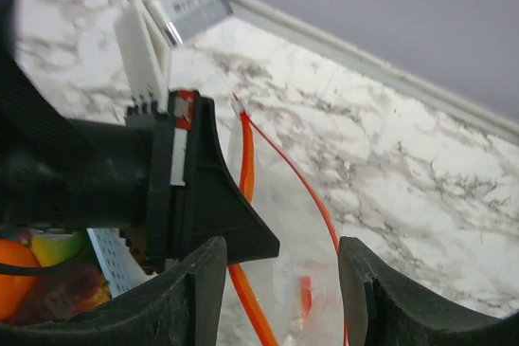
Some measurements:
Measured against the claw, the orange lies left.
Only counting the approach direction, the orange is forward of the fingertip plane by 0.077 m.
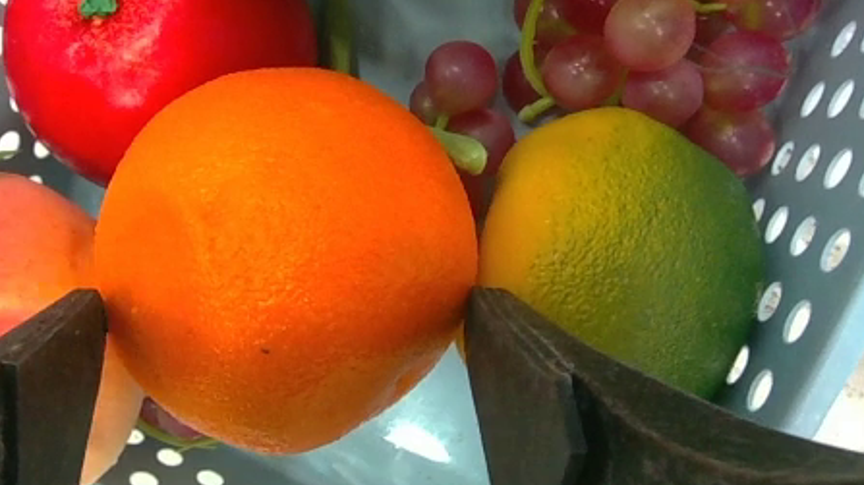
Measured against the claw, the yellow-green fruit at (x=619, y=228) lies right.
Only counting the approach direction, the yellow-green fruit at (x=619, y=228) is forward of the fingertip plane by 0.007 m.
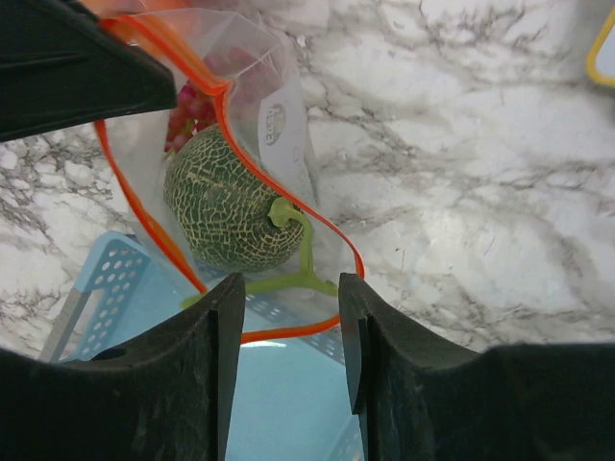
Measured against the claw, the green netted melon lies left.
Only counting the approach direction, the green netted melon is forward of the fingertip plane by 0.062 m.
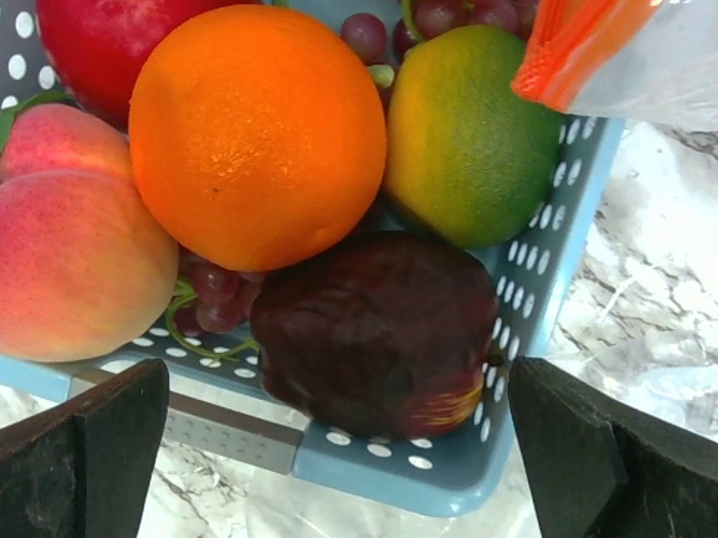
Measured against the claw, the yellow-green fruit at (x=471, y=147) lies right.
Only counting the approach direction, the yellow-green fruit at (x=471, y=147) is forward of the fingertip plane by 0.067 m.
